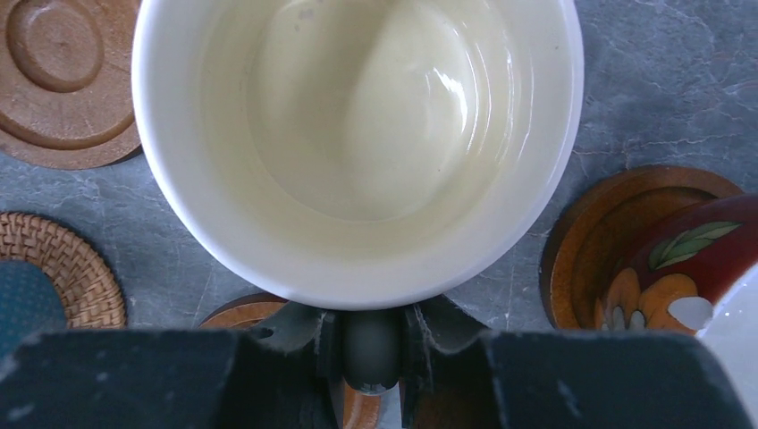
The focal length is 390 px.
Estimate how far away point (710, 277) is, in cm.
11.1
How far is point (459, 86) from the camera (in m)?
0.118
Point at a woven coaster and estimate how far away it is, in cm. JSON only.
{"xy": [37, 241], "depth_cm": 18.7}
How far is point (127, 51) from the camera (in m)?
0.167
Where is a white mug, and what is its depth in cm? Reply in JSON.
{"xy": [358, 124], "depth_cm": 12.6}
